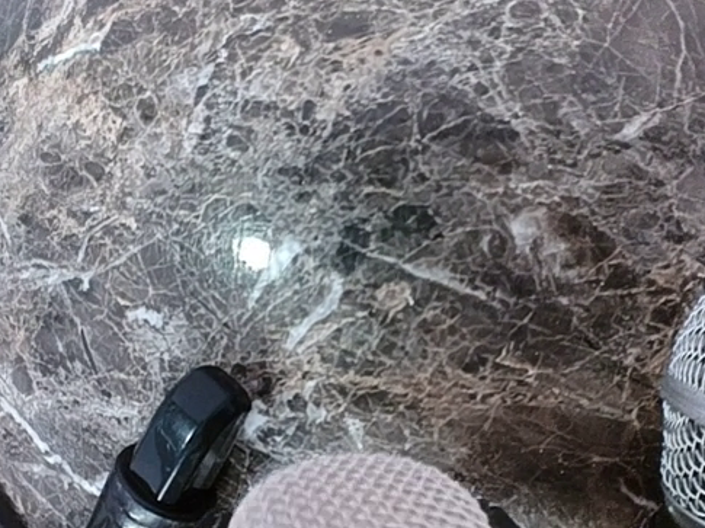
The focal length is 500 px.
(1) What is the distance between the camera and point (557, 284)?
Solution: 10.8 cm
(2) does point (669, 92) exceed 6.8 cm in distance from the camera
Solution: Yes
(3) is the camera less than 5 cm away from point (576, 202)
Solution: No
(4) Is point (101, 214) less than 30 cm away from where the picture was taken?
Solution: Yes
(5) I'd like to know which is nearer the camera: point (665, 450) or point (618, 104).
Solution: Point (665, 450)
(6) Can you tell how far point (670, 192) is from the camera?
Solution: 9.9 cm
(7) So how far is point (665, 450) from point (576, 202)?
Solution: 5.8 cm
